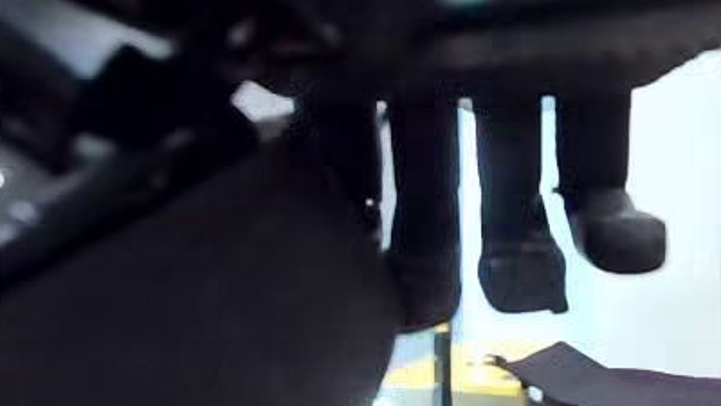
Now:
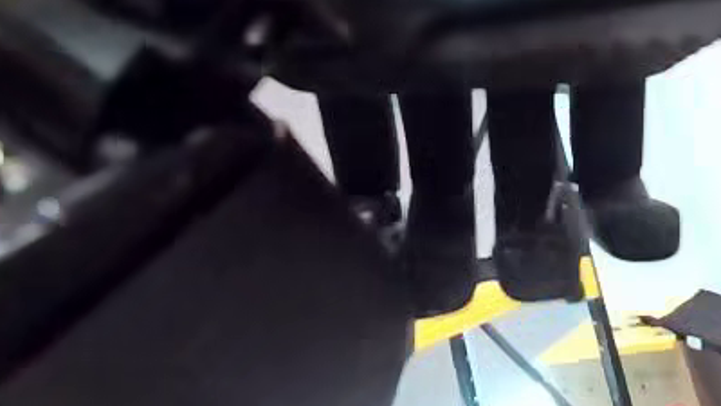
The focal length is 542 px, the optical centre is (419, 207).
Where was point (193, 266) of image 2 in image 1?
moved
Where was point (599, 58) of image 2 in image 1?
on the gripper
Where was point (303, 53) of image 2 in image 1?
on the gripper
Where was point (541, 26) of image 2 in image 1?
on the gripper
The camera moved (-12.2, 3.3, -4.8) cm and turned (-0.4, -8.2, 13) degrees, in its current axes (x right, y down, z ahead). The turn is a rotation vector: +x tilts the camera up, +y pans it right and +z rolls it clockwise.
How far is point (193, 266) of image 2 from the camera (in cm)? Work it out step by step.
In image 1: it moved, so can't triangulate
Depth by eye ≈ 5.7 cm
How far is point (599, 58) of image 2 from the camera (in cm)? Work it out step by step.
In image 1: it moves with the camera, so can't triangulate
Depth by eye ≈ 6.9 cm
